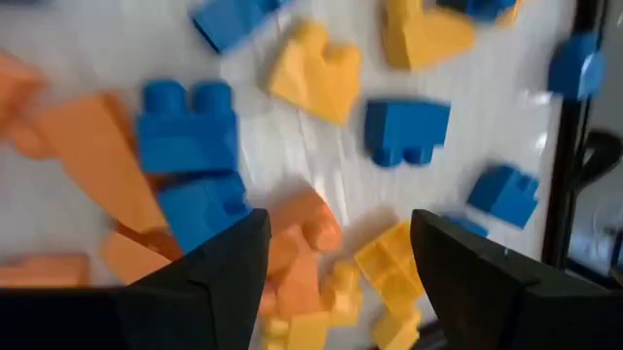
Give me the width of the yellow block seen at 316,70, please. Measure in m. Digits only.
0.07

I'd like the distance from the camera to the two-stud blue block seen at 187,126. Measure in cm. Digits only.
21

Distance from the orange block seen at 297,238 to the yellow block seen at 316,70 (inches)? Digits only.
5

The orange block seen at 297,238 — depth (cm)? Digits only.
26

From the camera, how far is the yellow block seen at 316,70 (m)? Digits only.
0.22

